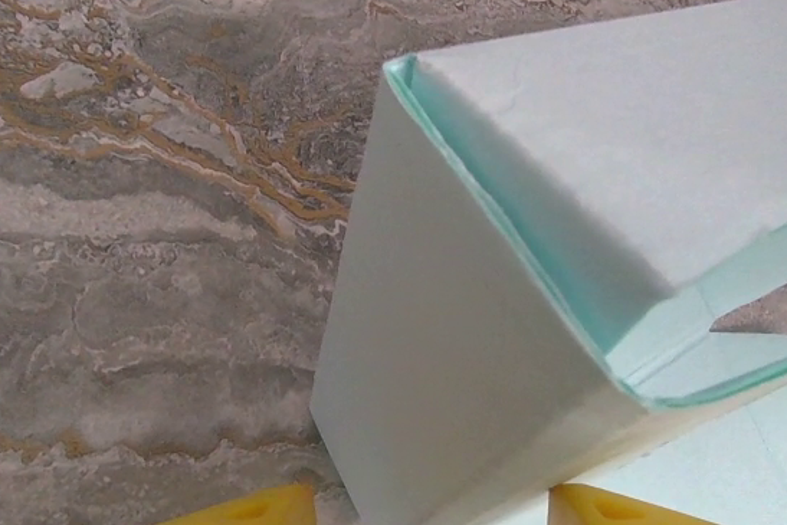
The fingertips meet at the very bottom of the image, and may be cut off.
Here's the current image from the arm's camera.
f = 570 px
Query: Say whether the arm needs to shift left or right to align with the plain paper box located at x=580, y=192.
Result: Right.
